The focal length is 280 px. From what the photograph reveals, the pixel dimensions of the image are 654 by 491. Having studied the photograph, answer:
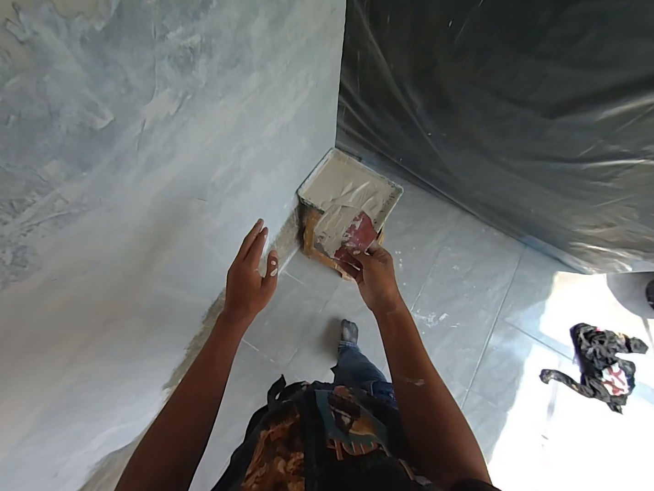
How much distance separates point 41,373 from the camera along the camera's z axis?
1.644 feet

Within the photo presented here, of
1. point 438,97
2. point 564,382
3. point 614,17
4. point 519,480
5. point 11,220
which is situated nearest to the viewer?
point 11,220

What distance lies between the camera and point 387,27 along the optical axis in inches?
33.49

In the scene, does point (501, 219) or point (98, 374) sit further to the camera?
point (501, 219)

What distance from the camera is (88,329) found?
540 millimetres

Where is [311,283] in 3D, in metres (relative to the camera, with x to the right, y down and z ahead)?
(-0.082, 0.203, 1.471)

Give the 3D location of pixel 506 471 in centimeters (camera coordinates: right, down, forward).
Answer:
(76.0, 95.3, 117.0)

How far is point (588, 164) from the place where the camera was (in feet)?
3.00

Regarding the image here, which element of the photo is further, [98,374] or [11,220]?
[98,374]

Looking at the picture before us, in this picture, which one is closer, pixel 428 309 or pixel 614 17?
pixel 614 17

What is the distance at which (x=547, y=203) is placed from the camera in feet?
3.81

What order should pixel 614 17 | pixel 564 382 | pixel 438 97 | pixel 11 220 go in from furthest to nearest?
pixel 564 382 > pixel 438 97 > pixel 614 17 > pixel 11 220

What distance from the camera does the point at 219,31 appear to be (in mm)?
446

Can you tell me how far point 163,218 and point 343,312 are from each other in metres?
1.04

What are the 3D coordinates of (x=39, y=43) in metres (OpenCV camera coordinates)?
(-0.292, -0.205, 0.281)

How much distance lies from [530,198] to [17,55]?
1506 millimetres

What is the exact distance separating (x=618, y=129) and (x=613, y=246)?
0.70 metres

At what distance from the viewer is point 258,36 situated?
1.689 ft

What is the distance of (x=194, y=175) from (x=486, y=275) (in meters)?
1.49

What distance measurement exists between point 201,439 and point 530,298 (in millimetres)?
1636

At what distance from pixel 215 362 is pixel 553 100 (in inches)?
42.08

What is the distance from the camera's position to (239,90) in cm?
54.9

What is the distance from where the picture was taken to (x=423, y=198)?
1.60 metres
